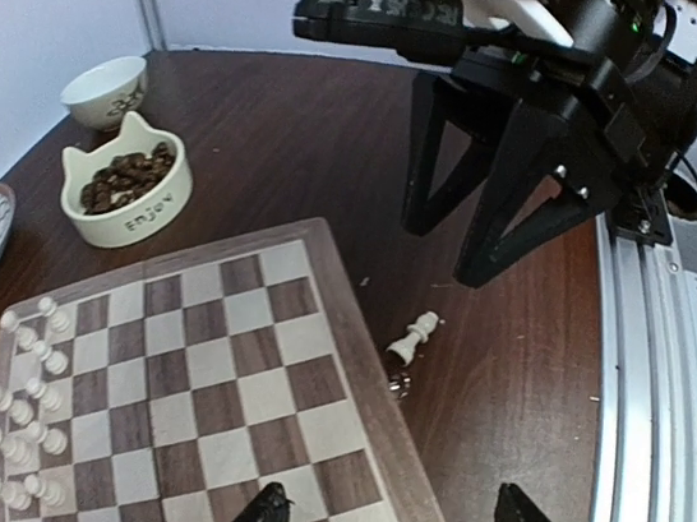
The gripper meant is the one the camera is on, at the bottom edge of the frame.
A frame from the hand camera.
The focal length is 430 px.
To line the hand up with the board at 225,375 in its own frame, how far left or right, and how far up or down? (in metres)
It's 0.100 metres left and 0.062 metres down.
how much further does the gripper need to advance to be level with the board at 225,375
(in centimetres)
About 13.2 centimetres along the axis.
